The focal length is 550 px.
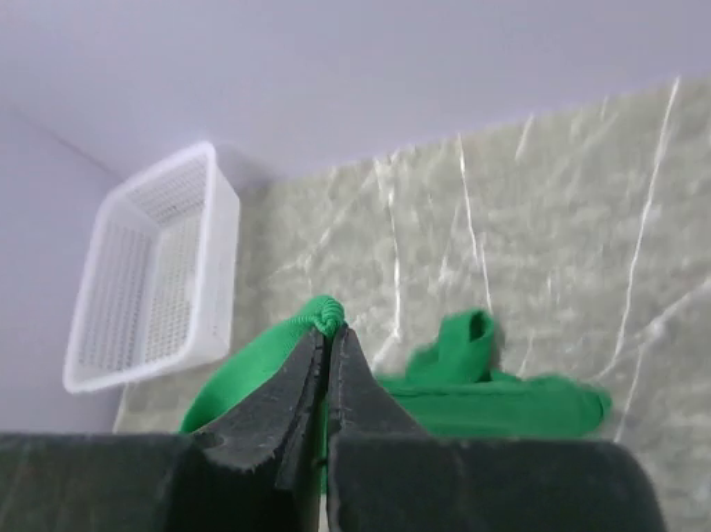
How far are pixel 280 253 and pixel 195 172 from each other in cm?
19.7

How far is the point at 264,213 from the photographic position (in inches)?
32.88

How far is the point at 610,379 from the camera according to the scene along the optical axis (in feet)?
1.590

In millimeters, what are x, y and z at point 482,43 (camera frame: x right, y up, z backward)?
(131, 231, -565)

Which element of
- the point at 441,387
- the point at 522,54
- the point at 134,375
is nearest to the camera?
the point at 441,387

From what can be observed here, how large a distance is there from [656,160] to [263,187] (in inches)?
21.59

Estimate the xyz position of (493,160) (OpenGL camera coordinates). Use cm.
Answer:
(16.3, 12.5, -64.9)

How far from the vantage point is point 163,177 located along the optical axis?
0.855 m

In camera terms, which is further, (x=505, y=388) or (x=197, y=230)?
(x=197, y=230)

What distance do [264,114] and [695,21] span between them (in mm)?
488

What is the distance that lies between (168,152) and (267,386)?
81.8 cm

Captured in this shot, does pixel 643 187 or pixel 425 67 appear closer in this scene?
pixel 643 187

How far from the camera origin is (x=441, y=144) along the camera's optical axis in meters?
0.703

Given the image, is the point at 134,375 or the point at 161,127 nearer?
the point at 134,375

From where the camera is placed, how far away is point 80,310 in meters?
0.808

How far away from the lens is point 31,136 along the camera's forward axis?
821mm

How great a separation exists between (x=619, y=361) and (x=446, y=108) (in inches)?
13.83

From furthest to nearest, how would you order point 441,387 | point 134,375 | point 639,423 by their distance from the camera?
point 134,375 > point 441,387 > point 639,423

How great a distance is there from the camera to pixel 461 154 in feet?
2.230

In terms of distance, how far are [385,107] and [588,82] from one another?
232 mm

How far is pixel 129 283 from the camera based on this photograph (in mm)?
883

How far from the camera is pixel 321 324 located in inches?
5.91

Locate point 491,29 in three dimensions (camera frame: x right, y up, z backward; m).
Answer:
(0.136, 0.237, -0.547)
